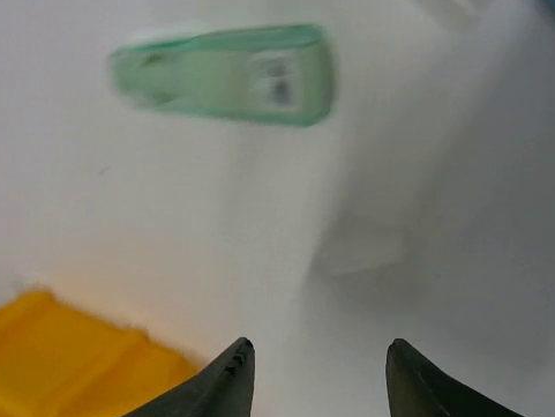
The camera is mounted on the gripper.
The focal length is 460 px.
- How far is it, along the gripper's heading, from the fingertips to the pale-green marker at (265, 74), in m? No need to be exact.
- 0.05 meters.
- Please say if the yellow container at (45, 372) is on the left or right of the tool.
- Left.
- Left or right of the gripper: the pale-green marker at (265, 74)?
- Left.
- How far ahead of the fingertips is the yellow container at (45, 372), measured along the gripper's pointing direction, in m? No need to be exact.
- 0.06 meters.
